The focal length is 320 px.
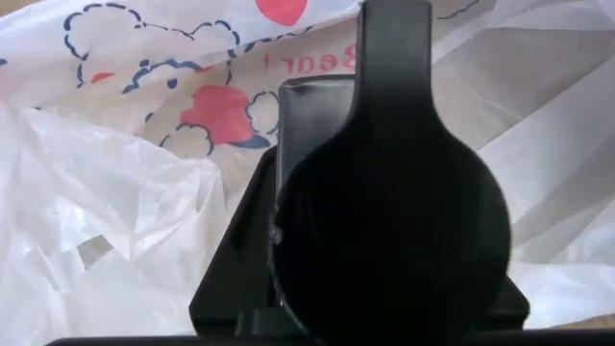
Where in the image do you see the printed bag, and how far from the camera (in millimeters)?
(126, 192), 138 millimeters

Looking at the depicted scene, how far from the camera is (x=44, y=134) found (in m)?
0.13

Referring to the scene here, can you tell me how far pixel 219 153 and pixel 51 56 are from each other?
85mm

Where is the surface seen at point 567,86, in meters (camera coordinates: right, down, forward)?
(0.140, -0.046, 0.169)

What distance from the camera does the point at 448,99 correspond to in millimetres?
177

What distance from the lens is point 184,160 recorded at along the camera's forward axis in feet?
0.53

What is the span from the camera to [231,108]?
0.19 m

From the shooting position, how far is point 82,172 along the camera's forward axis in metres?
0.13

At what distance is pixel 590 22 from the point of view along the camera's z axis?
6.62 inches

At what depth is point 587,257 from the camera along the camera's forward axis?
126 mm

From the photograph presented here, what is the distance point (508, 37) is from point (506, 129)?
56mm

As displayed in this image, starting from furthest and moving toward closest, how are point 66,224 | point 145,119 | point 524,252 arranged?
1. point 145,119
2. point 524,252
3. point 66,224

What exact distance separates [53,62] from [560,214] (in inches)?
9.20

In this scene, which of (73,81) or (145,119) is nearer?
(73,81)

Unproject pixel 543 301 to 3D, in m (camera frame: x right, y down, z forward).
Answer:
(0.091, 0.050, 0.121)

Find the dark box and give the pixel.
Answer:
(303, 106)

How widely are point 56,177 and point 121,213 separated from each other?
2.7 cm

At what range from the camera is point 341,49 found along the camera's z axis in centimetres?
18.5

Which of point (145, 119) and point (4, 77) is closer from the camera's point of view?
point (4, 77)
